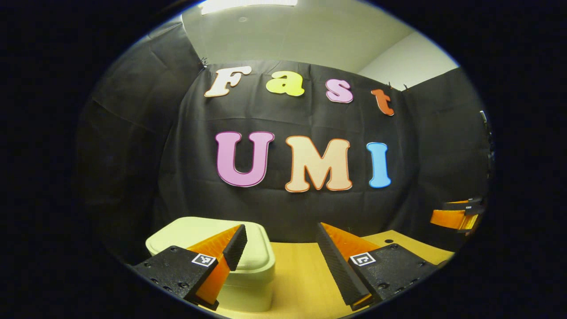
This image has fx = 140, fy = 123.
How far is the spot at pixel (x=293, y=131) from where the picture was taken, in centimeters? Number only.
68.6
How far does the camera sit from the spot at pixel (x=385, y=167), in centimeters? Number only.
65.4
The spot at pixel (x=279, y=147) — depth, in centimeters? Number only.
67.4
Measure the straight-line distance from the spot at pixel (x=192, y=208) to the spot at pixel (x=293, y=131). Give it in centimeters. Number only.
74.9
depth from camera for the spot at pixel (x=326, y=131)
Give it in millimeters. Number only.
697
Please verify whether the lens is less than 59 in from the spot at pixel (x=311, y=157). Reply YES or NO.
YES
